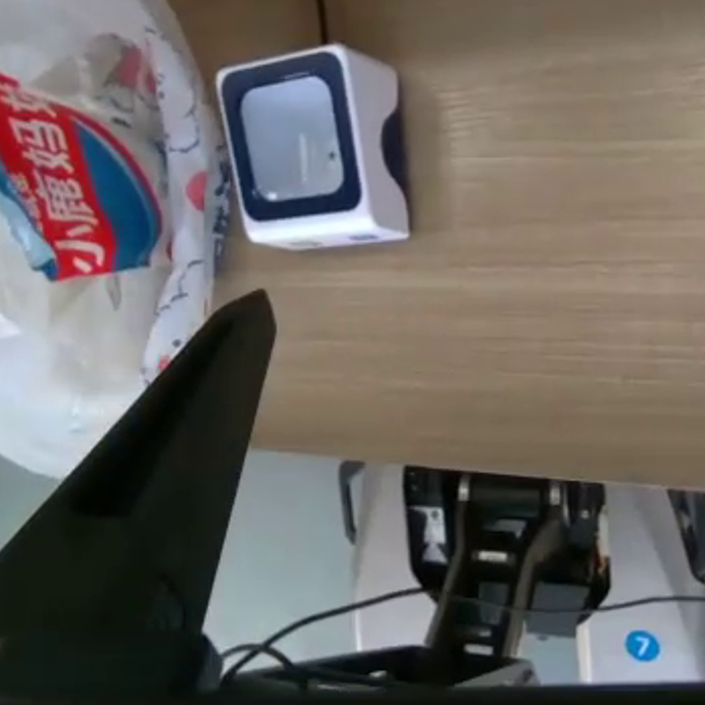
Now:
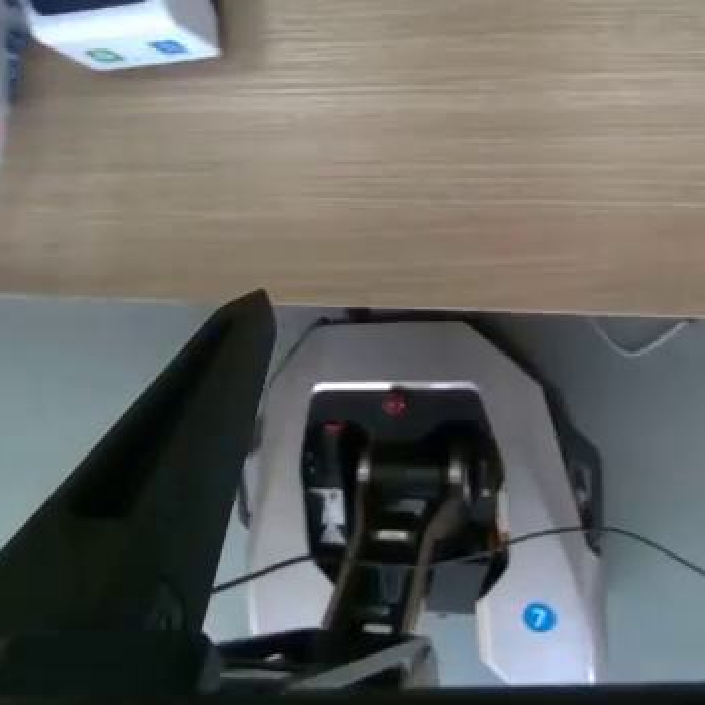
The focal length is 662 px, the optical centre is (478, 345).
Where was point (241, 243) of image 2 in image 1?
[427, 412]
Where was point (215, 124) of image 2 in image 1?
[401, 300]
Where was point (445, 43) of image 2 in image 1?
[630, 228]
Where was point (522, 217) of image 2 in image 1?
out of view
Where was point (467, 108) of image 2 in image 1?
[655, 291]
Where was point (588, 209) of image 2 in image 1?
out of view
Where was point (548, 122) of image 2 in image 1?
out of view
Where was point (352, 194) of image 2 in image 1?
[537, 371]
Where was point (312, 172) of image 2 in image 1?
[496, 349]
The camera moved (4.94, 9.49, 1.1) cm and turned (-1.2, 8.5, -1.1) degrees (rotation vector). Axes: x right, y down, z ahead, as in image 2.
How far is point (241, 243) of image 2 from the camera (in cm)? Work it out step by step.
Match in image 1: (427, 412)
Lens distortion: small
Without the rotation = (427, 412) rotated by (1.2, -8.5, 1.1) degrees = (325, 397)
Disparity in y = 397 - 243 = 154 px
Pixels from centre = 397 - 345 = 52 px
Depth = (focal length · move down - pixels from centre · move ahead) / disparity = (662 · 9.49 - 52 · 1.1) / 154 = (6282.38 - 57.2) / 154 = 6225.18 / 154 = 40.4 cm
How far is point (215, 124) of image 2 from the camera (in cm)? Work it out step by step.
Match in image 1: (401, 300)
Lens distortion: small
Without the rotation = (401, 300) rotated by (1.2, -8.5, 1.1) degrees = (300, 282)
Disparity in y = 282 - 124 = 158 px
Pixels from centre = 282 - 345 = -63 px
Depth = (focal length · move down - pixels from centre · move ahead) / disparity = (662 · 9.49 - (-63) · 1.1) / 158 = (6282.38 - (-69.3)) / 158 = 6351.68 / 158 = 40.2 cm
